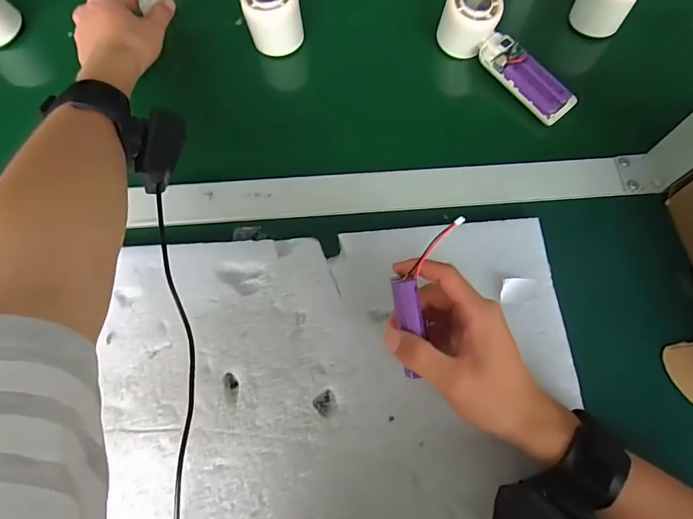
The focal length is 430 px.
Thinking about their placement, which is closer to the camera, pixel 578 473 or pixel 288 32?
pixel 578 473

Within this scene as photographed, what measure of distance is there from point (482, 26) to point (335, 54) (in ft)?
0.933

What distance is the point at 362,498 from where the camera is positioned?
315 millimetres

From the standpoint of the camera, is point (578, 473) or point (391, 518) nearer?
point (578, 473)

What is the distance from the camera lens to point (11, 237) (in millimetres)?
232

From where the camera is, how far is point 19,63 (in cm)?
51.2

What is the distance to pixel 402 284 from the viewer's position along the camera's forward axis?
0.291m

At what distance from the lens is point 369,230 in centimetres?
38.0

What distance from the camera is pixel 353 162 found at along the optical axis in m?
0.675

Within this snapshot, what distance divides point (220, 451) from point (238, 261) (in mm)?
144

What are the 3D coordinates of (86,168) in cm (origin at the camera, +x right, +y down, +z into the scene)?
(-17.4, -6.2, 29.5)

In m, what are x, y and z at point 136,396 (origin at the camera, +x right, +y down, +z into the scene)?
(-0.157, 0.102, 0.341)

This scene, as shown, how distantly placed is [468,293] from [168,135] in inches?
10.92

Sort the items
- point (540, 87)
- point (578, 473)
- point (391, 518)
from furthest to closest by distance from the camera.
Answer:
point (540, 87)
point (391, 518)
point (578, 473)

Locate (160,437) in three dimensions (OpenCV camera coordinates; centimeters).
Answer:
(-13.5, 12.9, 33.3)

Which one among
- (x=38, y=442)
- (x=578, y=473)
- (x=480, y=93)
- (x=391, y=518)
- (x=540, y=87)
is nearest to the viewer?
(x=38, y=442)

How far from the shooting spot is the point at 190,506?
319 millimetres

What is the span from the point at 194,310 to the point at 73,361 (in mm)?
154

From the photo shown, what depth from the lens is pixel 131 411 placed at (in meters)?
0.338

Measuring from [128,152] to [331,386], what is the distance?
244mm

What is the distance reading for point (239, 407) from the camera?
1.116ft

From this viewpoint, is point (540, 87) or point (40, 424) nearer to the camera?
point (40, 424)

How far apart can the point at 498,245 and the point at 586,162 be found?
0.144 meters
